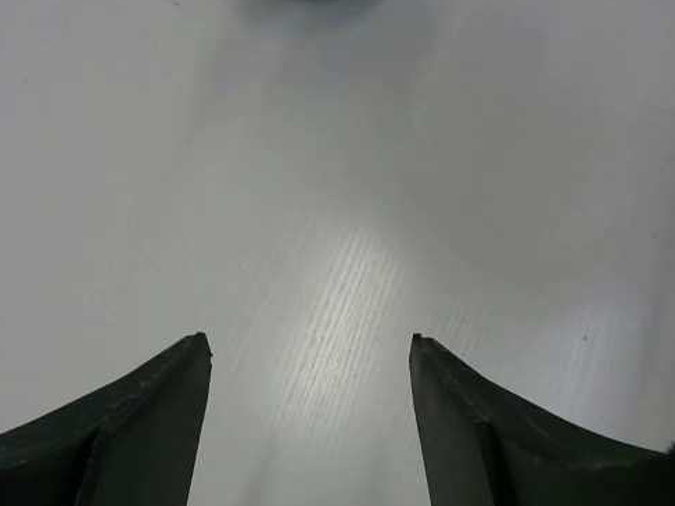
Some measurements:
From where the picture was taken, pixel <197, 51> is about 440 mm away.
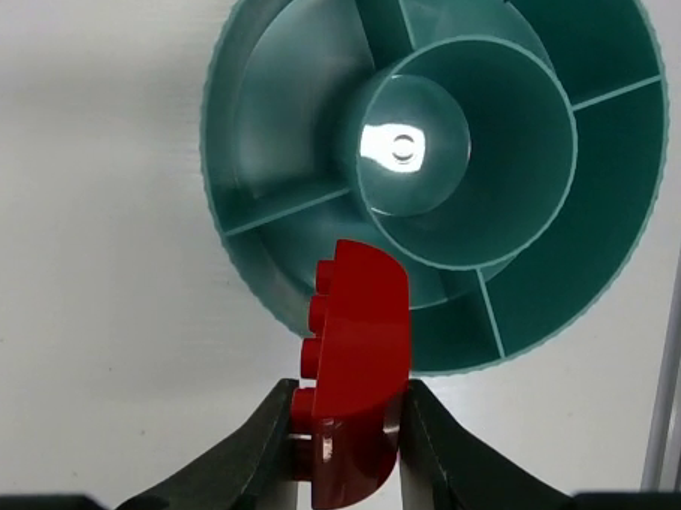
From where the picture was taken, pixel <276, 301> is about 195 mm away.
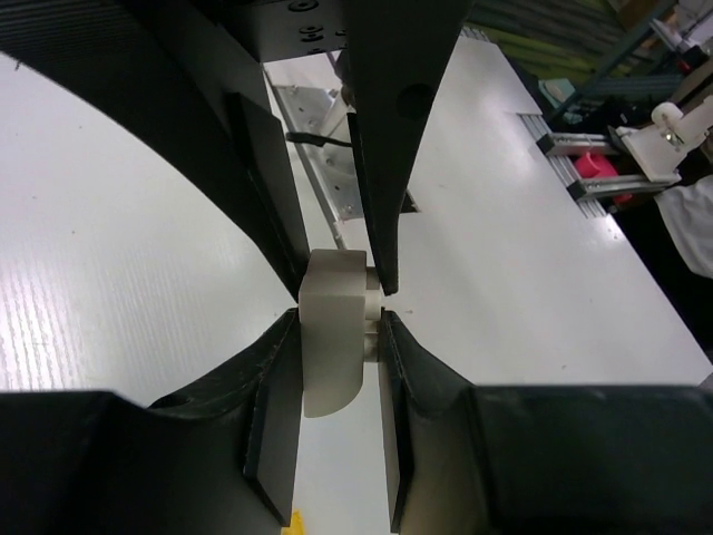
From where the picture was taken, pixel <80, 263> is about 341 mm away.
